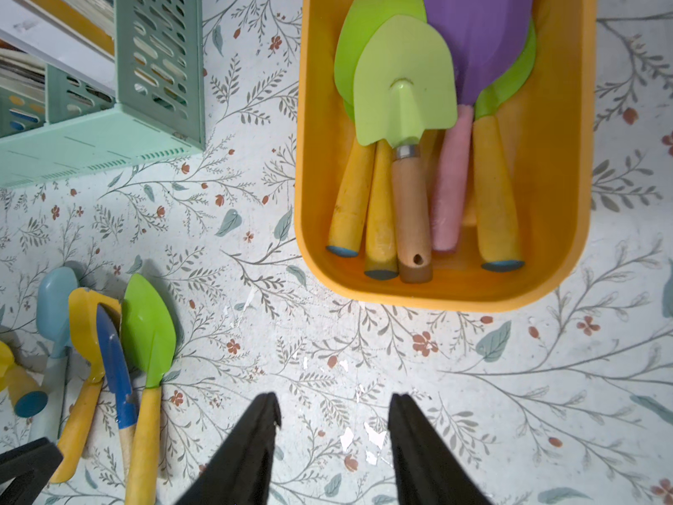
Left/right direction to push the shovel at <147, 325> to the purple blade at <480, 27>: right.
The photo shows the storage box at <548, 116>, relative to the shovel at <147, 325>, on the right.
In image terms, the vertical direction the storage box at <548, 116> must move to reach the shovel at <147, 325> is down.
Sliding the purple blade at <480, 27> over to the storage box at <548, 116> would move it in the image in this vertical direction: down.
